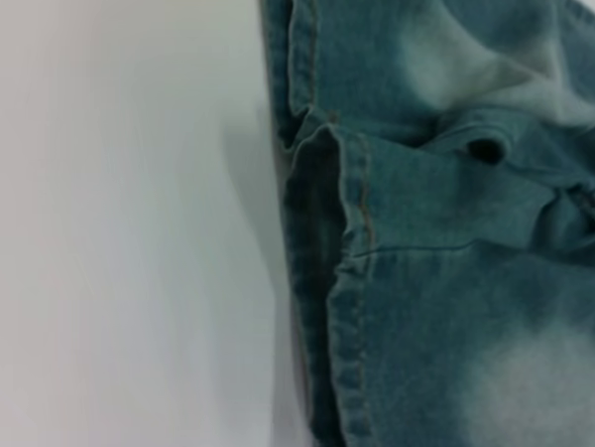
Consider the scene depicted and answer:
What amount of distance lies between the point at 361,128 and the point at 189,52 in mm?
93

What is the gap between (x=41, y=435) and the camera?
179 millimetres

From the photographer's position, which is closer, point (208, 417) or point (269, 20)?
point (208, 417)

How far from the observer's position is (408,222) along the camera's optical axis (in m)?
0.270

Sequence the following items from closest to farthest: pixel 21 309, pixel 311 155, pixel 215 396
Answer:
1. pixel 21 309
2. pixel 215 396
3. pixel 311 155

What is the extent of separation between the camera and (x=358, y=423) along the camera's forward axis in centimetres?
22.9

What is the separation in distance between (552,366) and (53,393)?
0.260 meters

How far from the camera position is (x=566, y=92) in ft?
1.264

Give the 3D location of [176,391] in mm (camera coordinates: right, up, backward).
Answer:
(-42, -58, -208)

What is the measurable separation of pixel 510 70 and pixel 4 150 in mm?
293

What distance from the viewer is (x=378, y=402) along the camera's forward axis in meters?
0.247

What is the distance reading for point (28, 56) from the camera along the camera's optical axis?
0.210 meters

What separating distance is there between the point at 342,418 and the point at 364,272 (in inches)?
2.23

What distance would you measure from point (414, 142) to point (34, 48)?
189 mm

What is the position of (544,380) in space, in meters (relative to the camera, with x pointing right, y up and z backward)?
(0.131, -0.083, -0.325)

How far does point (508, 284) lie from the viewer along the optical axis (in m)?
0.325

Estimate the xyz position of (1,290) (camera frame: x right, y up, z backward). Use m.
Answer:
(-0.090, -0.020, -0.184)

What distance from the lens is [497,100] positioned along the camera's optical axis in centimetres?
34.3

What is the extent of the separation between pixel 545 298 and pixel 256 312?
0.183 metres

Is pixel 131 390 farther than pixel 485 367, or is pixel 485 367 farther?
pixel 485 367

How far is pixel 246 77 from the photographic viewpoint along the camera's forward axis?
10.59 inches

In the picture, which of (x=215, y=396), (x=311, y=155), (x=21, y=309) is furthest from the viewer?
(x=311, y=155)
